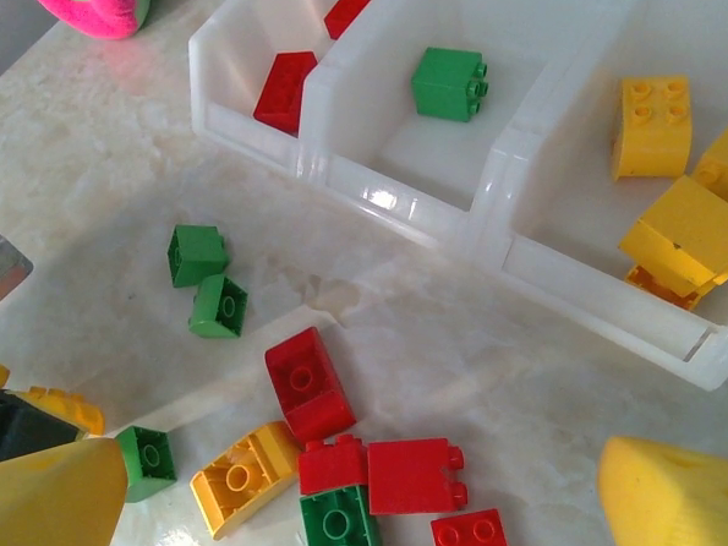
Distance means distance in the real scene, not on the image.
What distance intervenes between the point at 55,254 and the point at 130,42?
0.249 metres

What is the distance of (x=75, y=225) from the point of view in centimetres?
40.0

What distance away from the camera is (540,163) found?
0.229m

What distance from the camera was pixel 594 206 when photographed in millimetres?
283

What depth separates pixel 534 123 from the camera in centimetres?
22.7

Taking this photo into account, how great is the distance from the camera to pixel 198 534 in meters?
0.264

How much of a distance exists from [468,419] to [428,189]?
0.148 m

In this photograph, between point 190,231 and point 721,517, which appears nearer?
point 721,517

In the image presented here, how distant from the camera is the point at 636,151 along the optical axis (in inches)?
9.90

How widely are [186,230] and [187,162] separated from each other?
0.318ft

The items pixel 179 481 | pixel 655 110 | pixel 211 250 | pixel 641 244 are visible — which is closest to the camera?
pixel 641 244

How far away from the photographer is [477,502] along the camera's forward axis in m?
0.236

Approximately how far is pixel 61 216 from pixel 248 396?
25.6 centimetres

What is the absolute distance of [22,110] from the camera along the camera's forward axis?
0.497m

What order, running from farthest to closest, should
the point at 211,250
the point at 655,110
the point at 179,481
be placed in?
the point at 211,250, the point at 179,481, the point at 655,110

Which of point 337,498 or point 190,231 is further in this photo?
point 190,231

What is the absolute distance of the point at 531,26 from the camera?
31.6 centimetres

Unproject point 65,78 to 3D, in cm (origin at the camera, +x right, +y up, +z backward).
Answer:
(-31.4, 20.4, -50.2)

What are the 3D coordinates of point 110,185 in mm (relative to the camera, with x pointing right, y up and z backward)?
(-217, 75, -409)

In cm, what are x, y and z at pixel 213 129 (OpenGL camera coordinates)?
(-11.0, 10.5, -35.2)

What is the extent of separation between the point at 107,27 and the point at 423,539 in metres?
0.529

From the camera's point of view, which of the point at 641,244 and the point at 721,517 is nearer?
the point at 721,517

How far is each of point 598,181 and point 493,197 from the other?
0.317ft
